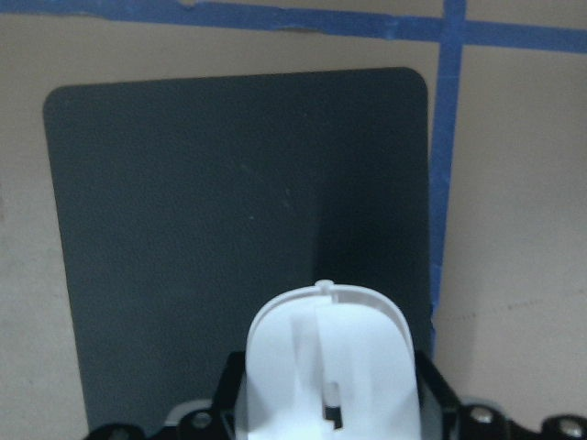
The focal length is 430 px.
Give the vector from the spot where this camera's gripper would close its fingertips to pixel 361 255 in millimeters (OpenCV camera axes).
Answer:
(18, -42, 33)

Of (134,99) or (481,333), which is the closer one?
(134,99)

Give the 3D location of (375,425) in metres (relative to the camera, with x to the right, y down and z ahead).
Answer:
(0.025, 0.065, 0.134)

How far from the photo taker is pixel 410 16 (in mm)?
180

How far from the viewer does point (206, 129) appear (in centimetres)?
18.4

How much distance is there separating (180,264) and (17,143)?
87 millimetres

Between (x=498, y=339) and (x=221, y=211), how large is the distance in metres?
0.14

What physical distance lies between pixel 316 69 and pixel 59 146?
0.380ft

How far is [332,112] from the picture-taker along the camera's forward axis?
0.605 feet

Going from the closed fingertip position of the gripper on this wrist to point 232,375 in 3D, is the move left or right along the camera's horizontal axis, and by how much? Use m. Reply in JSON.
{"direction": "left", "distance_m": 0.032}

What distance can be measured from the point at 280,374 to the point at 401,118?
0.12 metres

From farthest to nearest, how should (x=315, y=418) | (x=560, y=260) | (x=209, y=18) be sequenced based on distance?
(x=560, y=260) → (x=209, y=18) → (x=315, y=418)

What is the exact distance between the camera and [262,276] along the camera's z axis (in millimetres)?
193

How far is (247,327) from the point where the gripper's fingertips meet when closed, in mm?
50

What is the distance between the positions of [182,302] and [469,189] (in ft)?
0.46

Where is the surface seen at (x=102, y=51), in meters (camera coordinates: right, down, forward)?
(-0.081, -0.071, 0.179)

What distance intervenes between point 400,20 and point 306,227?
0.318ft

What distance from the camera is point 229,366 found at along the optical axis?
14.3cm

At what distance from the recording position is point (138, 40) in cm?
17.9

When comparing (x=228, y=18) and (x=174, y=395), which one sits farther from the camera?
(x=174, y=395)

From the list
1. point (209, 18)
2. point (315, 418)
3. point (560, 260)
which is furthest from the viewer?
point (560, 260)

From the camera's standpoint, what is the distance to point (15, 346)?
0.647 feet

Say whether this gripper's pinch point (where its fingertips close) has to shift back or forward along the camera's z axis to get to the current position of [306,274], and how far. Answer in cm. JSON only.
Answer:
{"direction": "forward", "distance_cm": 3.3}

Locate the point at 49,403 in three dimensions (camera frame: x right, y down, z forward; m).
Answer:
(-0.117, 0.087, 0.202)

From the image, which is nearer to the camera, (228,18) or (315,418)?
(315,418)

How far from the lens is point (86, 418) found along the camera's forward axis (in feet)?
0.67

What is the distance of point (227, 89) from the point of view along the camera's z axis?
0.18 metres
